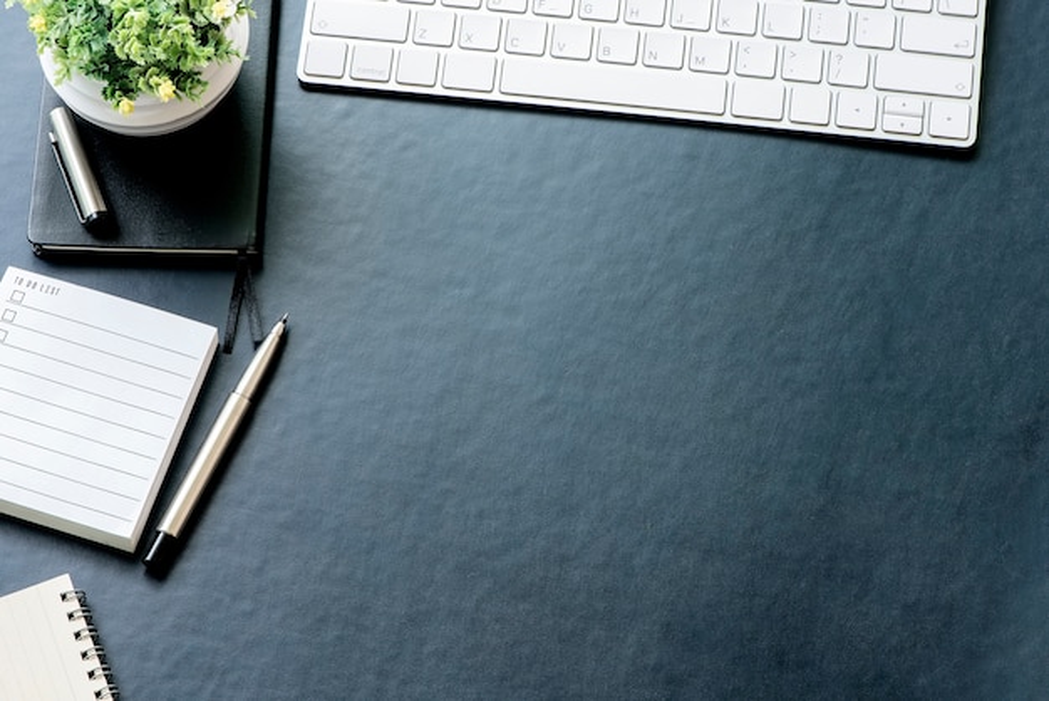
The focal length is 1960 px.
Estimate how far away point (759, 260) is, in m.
0.81
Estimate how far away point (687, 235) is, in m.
0.82
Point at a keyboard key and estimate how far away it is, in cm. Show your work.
Pixel: (615, 86)
Endpoints: (503, 76), (724, 96)
Span in the image = sqrt((724 - 503)^2 + (96 - 76)^2) = 222 px
Actual span ≈ 9.2 cm
Depth = focal length * actual span / span in the image = 1960 * 9.2 / 222 = 81.2 cm
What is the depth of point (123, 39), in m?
0.74
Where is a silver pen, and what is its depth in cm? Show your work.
Pixel: (213, 451)
Endpoints: (149, 569), (287, 317)
Span in the image = sqrt((287 - 149)^2 + (569 - 317)^2) = 287 px
Actual span ≈ 11.4 cm
Depth = focal length * actual span / span in the image = 1960 * 11.4 / 287 = 77.9 cm
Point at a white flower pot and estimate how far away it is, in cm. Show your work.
Pixel: (149, 104)
Endpoints: (69, 108), (235, 81)
Span in the image = sqrt((235 - 69)^2 + (108 - 81)^2) = 168 px
Actual span ≈ 6.7 cm
Depth = focal length * actual span / span in the image = 1960 * 6.7 / 168 = 78.2 cm
